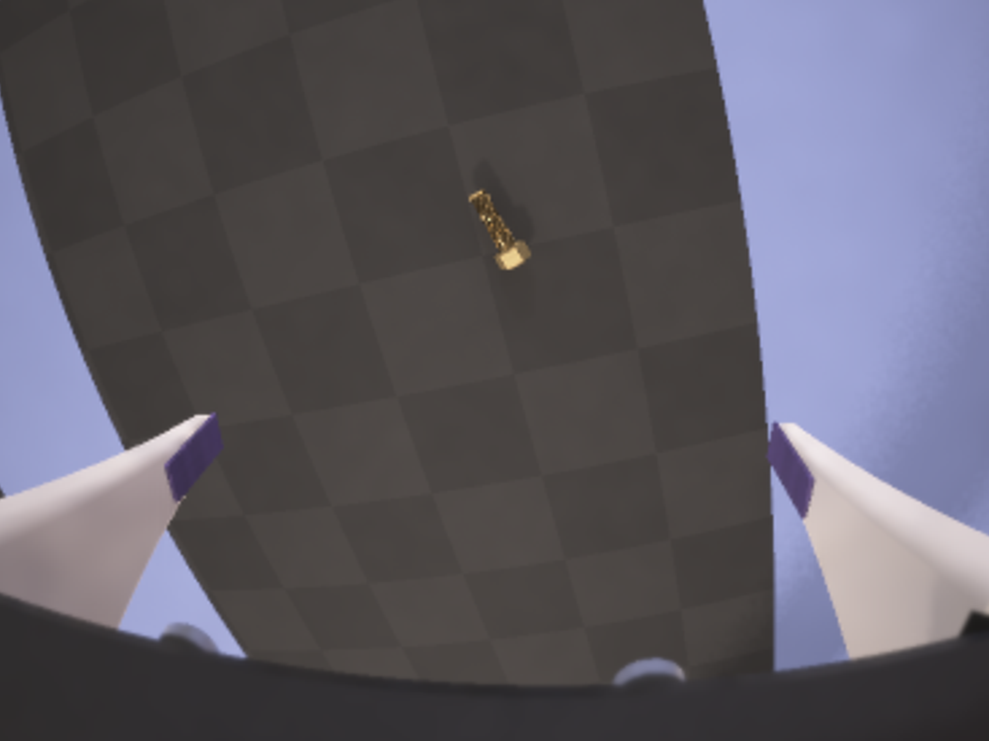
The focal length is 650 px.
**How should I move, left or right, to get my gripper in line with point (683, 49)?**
right

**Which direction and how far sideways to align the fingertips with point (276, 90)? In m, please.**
left by 0.105 metres

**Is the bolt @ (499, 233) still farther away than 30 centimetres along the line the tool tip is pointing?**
no

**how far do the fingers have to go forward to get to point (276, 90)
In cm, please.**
about 17.4 centimetres

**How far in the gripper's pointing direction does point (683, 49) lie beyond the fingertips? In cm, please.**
about 17.2 centimetres

